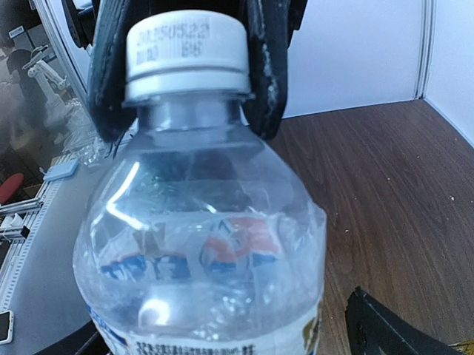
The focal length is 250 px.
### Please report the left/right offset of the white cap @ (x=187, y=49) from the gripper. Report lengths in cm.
1.1 to the left

